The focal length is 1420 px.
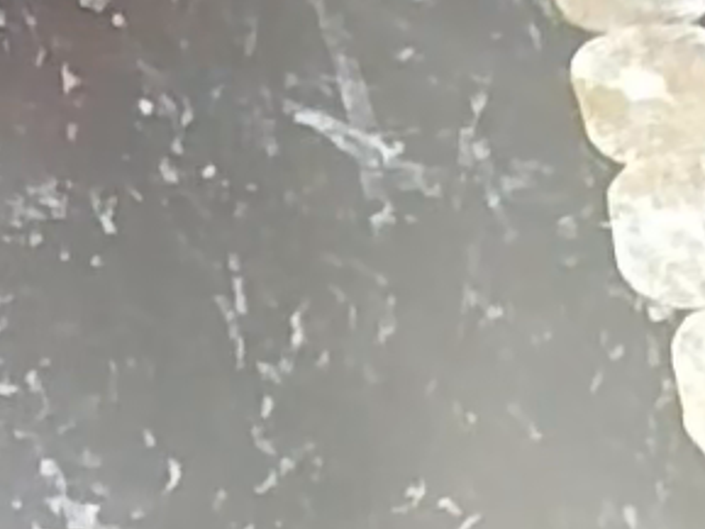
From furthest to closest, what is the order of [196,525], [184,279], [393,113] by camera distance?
[393,113] > [184,279] > [196,525]

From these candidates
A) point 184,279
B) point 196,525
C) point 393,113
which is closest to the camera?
point 196,525

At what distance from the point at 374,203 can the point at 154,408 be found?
13.7 centimetres

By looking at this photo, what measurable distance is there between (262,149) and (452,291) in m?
0.105

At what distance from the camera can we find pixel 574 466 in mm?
567

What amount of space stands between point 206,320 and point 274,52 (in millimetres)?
145

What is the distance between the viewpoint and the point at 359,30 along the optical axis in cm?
66.8

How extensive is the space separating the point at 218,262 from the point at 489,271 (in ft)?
0.378

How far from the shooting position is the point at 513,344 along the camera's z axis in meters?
0.593

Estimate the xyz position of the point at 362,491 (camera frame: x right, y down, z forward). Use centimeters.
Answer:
(0.4, 8.8, 55.0)

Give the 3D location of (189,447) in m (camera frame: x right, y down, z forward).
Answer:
(-0.064, 0.072, 0.551)

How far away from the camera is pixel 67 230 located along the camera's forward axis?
0.592 m

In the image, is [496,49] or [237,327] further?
[496,49]

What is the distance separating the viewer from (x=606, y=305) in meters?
0.610

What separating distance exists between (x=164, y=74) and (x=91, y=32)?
0.133 ft

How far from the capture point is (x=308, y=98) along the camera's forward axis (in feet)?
2.126

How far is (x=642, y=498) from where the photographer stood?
56.2 cm

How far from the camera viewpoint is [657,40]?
0.684 metres

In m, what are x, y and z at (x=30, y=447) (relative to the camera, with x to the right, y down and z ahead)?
(-0.125, 0.071, 0.541)

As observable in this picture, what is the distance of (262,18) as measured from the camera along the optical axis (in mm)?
667

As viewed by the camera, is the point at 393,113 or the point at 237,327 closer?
the point at 237,327

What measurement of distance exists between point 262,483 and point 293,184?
0.141m
